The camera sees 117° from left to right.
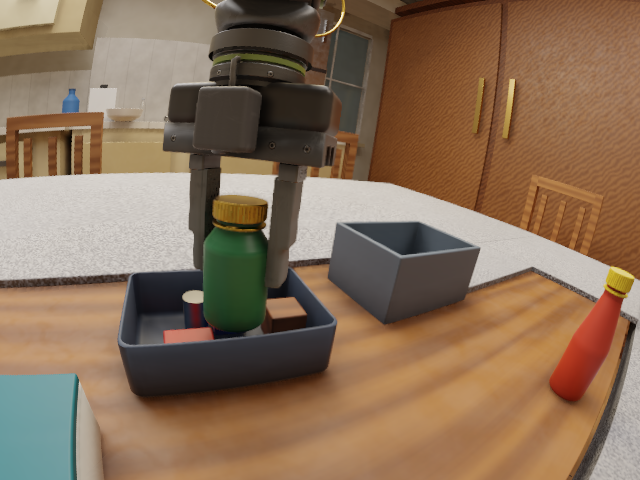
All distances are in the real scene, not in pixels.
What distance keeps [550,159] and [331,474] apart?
246.8 cm

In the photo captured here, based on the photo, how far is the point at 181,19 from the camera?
253.5cm

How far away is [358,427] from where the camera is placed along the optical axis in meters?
0.191

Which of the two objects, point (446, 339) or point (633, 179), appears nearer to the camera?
point (446, 339)

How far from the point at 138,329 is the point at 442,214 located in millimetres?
921

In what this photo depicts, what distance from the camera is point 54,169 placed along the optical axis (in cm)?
98.7

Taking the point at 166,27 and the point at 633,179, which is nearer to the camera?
the point at 633,179

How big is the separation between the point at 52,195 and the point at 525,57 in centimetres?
293.4

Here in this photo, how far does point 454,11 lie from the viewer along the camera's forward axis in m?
2.286

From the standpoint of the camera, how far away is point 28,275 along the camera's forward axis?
0.837 ft

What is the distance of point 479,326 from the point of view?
1.116 feet

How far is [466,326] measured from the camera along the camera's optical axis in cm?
33.8

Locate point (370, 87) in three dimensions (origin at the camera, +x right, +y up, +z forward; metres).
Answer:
(0.707, 2.134, 3.998)

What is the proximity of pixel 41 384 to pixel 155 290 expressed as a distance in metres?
0.160

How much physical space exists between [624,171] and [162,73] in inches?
149.23

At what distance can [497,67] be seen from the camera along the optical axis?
205.9cm

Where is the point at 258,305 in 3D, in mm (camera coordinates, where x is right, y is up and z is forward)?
(-43, -46, 213)

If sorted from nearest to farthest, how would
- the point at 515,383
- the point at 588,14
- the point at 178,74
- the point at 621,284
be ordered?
the point at 621,284
the point at 515,383
the point at 588,14
the point at 178,74

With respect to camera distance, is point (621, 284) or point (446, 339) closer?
point (621, 284)

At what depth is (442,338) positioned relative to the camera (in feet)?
1.018

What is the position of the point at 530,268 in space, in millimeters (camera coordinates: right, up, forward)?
(448, -61, 562)

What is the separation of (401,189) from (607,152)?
62.51 inches

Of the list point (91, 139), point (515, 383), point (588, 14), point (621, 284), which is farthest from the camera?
point (588, 14)
